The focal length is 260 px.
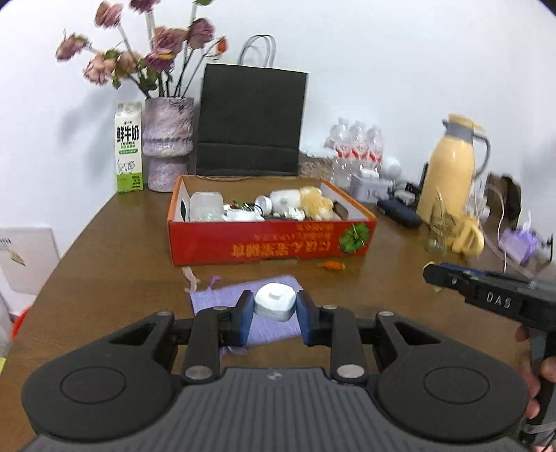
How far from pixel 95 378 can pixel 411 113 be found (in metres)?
0.98

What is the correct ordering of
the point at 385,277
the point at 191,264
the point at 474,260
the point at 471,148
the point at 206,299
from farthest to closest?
the point at 471,148 > the point at 474,260 > the point at 385,277 > the point at 191,264 > the point at 206,299

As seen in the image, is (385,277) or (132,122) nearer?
(385,277)

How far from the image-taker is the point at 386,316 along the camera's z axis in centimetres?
9.2

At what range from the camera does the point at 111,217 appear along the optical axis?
1.508 ft

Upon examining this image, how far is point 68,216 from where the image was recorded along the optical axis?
2.191 ft

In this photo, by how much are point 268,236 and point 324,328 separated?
27.0 cm

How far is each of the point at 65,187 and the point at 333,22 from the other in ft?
3.19

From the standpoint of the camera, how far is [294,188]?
58.1 cm

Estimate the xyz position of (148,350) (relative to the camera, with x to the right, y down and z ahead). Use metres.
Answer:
(-0.038, 0.035, 0.065)

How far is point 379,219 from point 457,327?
0.36 m

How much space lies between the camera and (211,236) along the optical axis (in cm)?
33.9

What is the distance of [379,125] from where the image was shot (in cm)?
74.6

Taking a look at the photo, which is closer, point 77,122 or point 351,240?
point 351,240

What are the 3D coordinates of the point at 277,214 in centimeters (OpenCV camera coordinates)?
(0.3, -3.8, 53.3)

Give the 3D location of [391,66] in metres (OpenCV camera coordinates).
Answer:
(0.376, -0.539, 0.654)

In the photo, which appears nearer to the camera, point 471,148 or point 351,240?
point 351,240

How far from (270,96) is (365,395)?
62.2 cm

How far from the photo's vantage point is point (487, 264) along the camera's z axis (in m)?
0.46

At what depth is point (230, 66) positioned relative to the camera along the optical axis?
0.51 meters

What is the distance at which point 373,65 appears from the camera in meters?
0.65

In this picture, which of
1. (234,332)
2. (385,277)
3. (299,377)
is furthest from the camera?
(385,277)

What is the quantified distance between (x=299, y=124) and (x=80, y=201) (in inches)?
27.95
